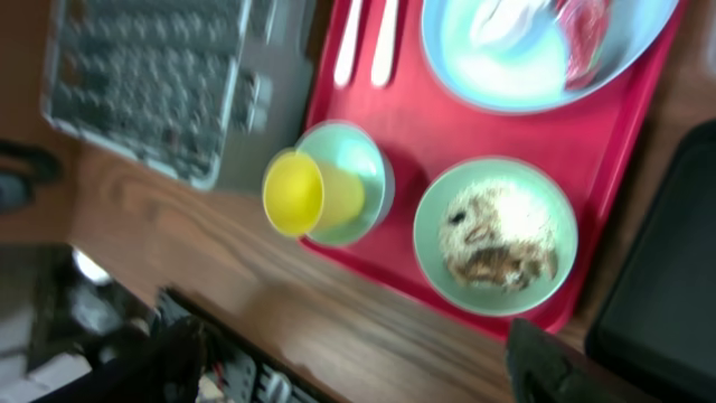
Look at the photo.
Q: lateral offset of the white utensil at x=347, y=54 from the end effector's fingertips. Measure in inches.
left by 0.4

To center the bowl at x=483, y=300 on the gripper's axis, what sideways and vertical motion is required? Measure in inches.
right by 4.1 and down by 4.9

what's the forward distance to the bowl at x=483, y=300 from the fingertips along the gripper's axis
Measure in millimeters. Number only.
161

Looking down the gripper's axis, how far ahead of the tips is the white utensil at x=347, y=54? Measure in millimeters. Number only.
354

